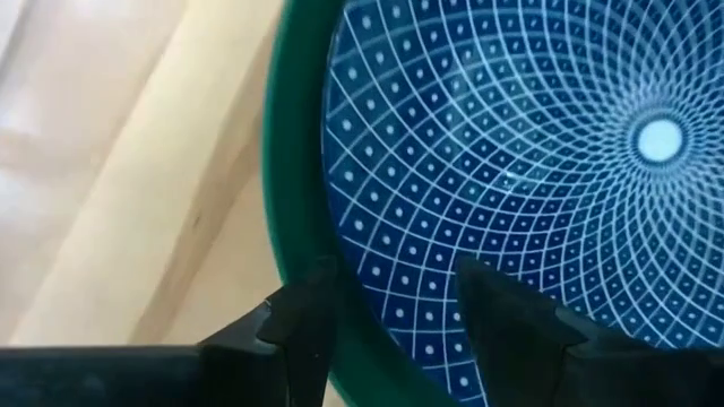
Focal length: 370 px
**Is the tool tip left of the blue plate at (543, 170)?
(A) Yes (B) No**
(A) Yes

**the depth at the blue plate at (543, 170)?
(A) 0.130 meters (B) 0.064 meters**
(A) 0.130 meters

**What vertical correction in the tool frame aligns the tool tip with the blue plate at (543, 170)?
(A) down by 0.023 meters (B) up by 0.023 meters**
(B) up by 0.023 meters

